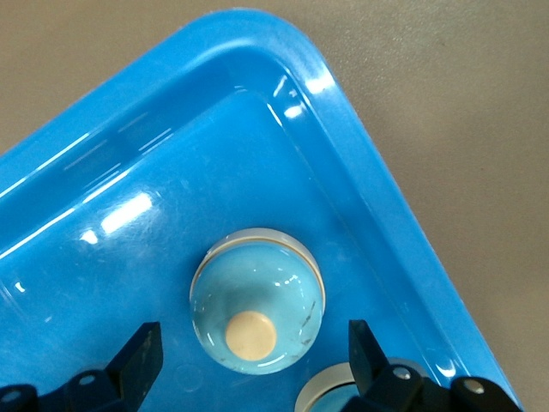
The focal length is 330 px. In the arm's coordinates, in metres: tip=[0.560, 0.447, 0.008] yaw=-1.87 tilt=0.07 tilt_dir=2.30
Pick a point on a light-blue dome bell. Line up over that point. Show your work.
Light-blue dome bell: pixel (257, 300)
Where the gripper would land: (254, 328)
Error right in the picture ≈ 0.005 m
Error up in the picture ≈ 0.028 m
Picture right, in the arm's axes = (cos(yaw), sin(yaw)) = (cos(-1.87), sin(-1.87)) = (-0.295, -0.956)
Picture up, in the arm's axes = (-sin(yaw), cos(yaw)) = (0.956, -0.295)
Move = error right × picture right + error up × picture up = 0.005 × (-0.295, -0.956) + 0.028 × (0.956, -0.295) = (0.025, -0.013) m
New position = tip + move = (0.560, 0.447) + (0.025, -0.013) = (0.585, 0.434) m
Length of the move = √(0.025² + (-0.013)²) = 0.028 m
Lined up to begin with (within 0.02 m)? 0.028 ≥ 0.02, so no
